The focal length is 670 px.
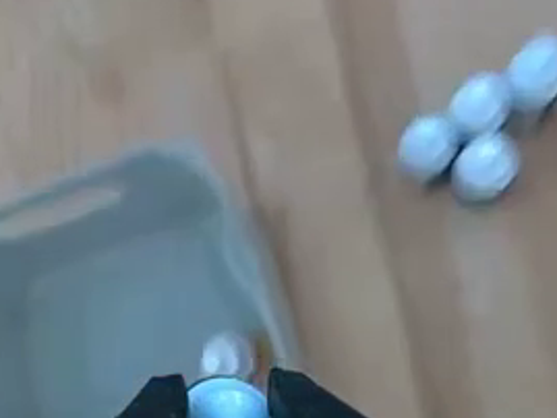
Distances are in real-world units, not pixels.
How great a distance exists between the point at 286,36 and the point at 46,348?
0.575ft

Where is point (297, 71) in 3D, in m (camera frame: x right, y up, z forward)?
(0.006, 0.056, 0.290)

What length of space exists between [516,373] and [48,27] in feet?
0.844

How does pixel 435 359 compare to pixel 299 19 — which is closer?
pixel 435 359

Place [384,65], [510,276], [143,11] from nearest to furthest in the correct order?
[510,276] < [384,65] < [143,11]

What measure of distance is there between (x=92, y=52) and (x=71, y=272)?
10.5cm

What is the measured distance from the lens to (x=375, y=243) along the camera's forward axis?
0.271 m

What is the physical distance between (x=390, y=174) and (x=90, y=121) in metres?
0.139

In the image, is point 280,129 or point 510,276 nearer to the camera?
point 510,276

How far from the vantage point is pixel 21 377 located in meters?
0.293

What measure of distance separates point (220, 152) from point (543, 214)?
0.412ft

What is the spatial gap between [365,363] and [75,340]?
129 millimetres

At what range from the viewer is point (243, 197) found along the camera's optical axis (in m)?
0.286

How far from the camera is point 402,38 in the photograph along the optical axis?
0.926ft

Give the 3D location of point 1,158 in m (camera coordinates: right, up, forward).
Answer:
(-0.138, 0.026, 0.320)

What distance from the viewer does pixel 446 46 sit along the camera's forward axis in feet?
0.910

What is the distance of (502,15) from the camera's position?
0.902ft

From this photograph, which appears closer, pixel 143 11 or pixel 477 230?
pixel 477 230

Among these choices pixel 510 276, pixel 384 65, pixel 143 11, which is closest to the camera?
pixel 510 276

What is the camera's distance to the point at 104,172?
0.909 ft

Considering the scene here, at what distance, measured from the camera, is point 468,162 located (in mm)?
227

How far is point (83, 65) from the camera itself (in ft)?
1.040

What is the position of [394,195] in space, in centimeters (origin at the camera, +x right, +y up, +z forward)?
(4.3, 0.5, 27.2)
